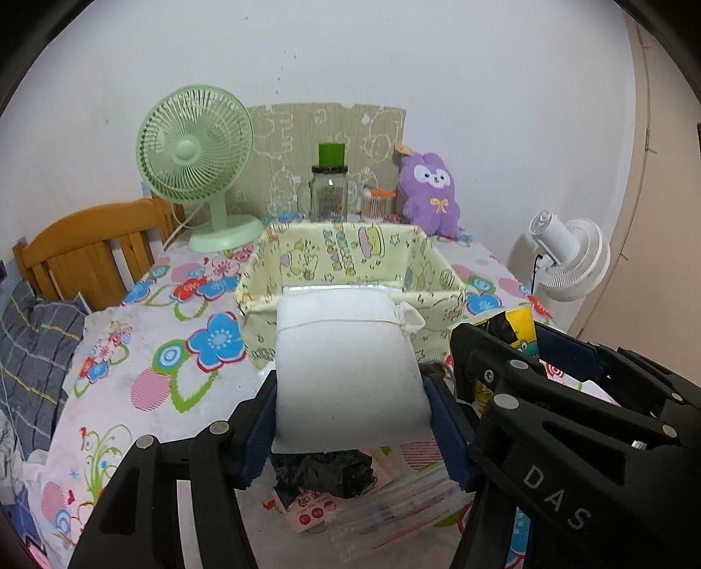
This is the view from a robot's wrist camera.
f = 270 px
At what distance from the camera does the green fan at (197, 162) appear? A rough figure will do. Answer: Somewhere near 33 cm.
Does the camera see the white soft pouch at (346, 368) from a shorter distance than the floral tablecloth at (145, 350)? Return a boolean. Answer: true
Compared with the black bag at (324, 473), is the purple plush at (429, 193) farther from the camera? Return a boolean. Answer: true
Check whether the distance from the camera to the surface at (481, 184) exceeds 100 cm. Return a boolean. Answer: false
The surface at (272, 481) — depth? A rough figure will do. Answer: 17 cm from the camera.
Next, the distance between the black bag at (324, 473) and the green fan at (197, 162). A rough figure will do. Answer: Straight line: 45 cm.
